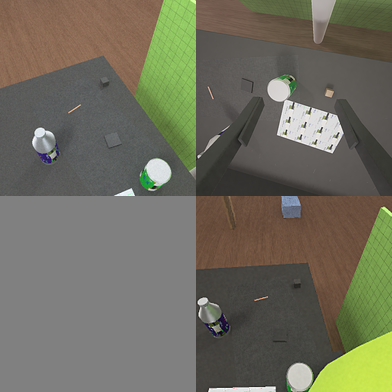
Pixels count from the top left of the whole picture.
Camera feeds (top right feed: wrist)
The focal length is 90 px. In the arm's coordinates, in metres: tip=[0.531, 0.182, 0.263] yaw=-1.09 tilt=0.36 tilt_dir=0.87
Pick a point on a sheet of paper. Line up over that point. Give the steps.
Sheet of paper: at (310, 126)
Where the gripper would land: (311, 71)
Error right in the image ≈ 0.011 m
Error up in the image ≈ -0.249 m
Image right, in the arm's axes = (cos(yaw), sin(yaw)) = (cos(-1.09), sin(-1.09)) = (0.462, -0.887)
Image up, in the arm's axes = (-sin(yaw), cos(yaw)) = (0.887, 0.462)
Move = error right × image right + error up × image up = 0.011 × (0.462, -0.887) + (-0.249) × (0.887, 0.462) = (-0.216, -0.125) m
Goal = tip + move = (0.531, 0.182) + (-0.216, -0.125) = (0.315, 0.057) m
Distance to move = √((-0.216)² + (-0.125)²) = 0.250 m
Lined up already (within 0.02 m)? 0.250 ≥ 0.02, so no
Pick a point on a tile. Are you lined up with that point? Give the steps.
Tile: at (247, 85)
Where the gripper would land: (311, 71)
Error right in the image ≈ -0.275 m
Error up in the image ≈ -0.070 m
Image right, in the arm's axes = (cos(yaw), sin(yaw)) = (cos(-1.09), sin(-1.09)) = (0.462, -0.887)
Image up, in the arm's axes = (-sin(yaw), cos(yaw)) = (0.887, 0.462)
Move = error right × image right + error up × image up = -0.275 × (0.462, -0.887) + (-0.070) × (0.887, 0.462) = (-0.189, 0.212) m
Goal = tip + move = (0.531, 0.182) + (-0.189, 0.212) = (0.342, 0.394) m
Distance to move = √((-0.189)² + 0.212²) = 0.284 m
Lined up (within 0.02 m)? 0.284 ≥ 0.02, so no
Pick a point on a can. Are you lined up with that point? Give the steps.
Can: at (281, 87)
Where the gripper would land: (311, 71)
Error right in the image ≈ -0.080 m
Error up in the image ≈ -0.039 m
Image right, in the arm's axes = (cos(yaw), sin(yaw)) = (cos(-1.09), sin(-1.09)) = (0.462, -0.887)
Image up, in the arm's axes = (-sin(yaw), cos(yaw)) = (0.887, 0.462)
Move = error right × image right + error up × image up = -0.080 × (0.462, -0.887) + (-0.039) × (0.887, 0.462) = (-0.072, 0.053) m
Goal = tip + move = (0.531, 0.182) + (-0.072, 0.053) = (0.459, 0.235) m
Distance to move = √((-0.072)² + 0.053²) = 0.089 m
Lined up (within 0.02 m)? 0.089 ≥ 0.02, so no
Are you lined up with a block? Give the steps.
Block: at (328, 92)
Where the gripper would land: (311, 71)
Error right in the image ≈ 0.070 m
Error up in the image ≈ -0.071 m
Image right, in the arm's axes = (cos(yaw), sin(yaw)) = (cos(-1.09), sin(-1.09)) = (0.462, -0.887)
Image up, in the arm's axes = (-sin(yaw), cos(yaw)) = (0.887, 0.462)
Move = error right × image right + error up × image up = 0.070 × (0.462, -0.887) + (-0.071) × (0.887, 0.462) = (-0.031, -0.095) m
Goal = tip + move = (0.531, 0.182) + (-0.031, -0.095) = (0.500, 0.087) m
Distance to move = √((-0.031)² + (-0.095)²) = 0.100 m
Lined up (within 0.02 m)? 0.100 ≥ 0.02, so no
